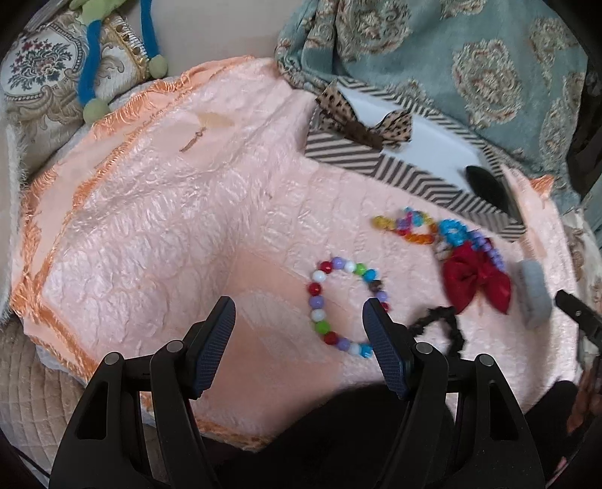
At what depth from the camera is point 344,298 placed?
6.42 inches

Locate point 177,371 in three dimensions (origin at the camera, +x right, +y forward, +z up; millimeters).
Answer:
(-39, 60, -40)

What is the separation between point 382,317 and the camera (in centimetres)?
9.1

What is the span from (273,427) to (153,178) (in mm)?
245

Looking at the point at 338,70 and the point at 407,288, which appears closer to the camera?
the point at 407,288

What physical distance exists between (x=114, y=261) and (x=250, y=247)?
11.2 cm

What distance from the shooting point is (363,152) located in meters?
0.217

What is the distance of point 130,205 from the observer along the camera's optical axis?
6.20 inches

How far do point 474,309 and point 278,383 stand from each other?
0.614 feet

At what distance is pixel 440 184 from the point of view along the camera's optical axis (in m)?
0.213

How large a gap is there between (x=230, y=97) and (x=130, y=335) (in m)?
0.359

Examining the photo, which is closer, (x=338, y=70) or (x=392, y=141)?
(x=392, y=141)

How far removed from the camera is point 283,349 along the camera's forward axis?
0.144 meters

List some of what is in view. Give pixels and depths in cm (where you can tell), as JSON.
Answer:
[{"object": "black scrunchie", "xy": [440, 325], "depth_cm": 15.8}, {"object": "multicolour bead bracelet", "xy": [344, 305]}]

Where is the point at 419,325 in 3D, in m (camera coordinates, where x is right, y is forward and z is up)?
(0.090, 0.148, -0.058)

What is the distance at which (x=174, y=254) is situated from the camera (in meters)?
0.153

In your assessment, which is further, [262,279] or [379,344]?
[262,279]

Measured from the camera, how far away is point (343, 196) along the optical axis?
0.707 ft
